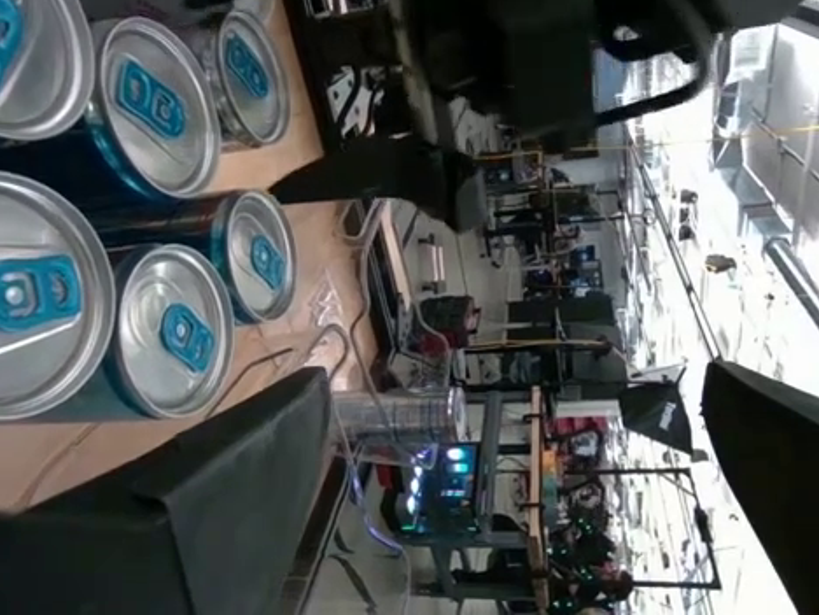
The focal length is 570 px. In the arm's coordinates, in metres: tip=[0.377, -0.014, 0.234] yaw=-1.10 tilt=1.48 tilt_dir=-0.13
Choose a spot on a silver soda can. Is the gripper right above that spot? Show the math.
Silver soda can: at (168, 360)
Going straight down, the gripper lands at: (37, 426)
Offset right in the image: about 0.031 m
Offset up in the image: about 0.032 m
Image right, in the arm's axes = (cos(yaw), sin(yaw)) = (cos(-1.10), sin(-1.10)) = (0.454, -0.891)
Image up, in the arm's axes = (-sin(yaw), cos(yaw)) = (0.891, 0.454)
Move = offset right * image right + offset up * image up = 0.031 * (0.454, -0.891) + 0.032 * (0.891, 0.454) = (0.043, -0.013) m
Target = tip + move = (0.377, -0.014) + (0.043, -0.013) = (0.420, -0.027) m
Length of the move = sqrt(0.043^2 + (-0.013)^2) = 0.045 m
Lined up (within 0.02 m)? 0.045 >= 0.02, so no
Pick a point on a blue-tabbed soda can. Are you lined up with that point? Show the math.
Blue-tabbed soda can: at (235, 226)
Going straight down, the gripper lands at: (37, 426)
Offset right in the image: about 0.040 m
Offset up in the image: about 0.091 m
Image right, in the arm's axes = (cos(yaw), sin(yaw)) = (cos(-1.10), sin(-1.10)) = (0.454, -0.891)
Image up, in the arm's axes = (-sin(yaw), cos(yaw)) = (0.891, 0.454)
Move = offset right * image right + offset up * image up = 0.040 * (0.454, -0.891) + 0.091 * (0.891, 0.454) = (0.099, 0.006) m
Target = tip + move = (0.377, -0.014) + (0.099, 0.006) = (0.476, -0.008) m
Length of the move = sqrt(0.099^2 + 0.006^2) = 0.099 m
Lined up (within 0.02 m)? 0.099 >= 0.02, so no
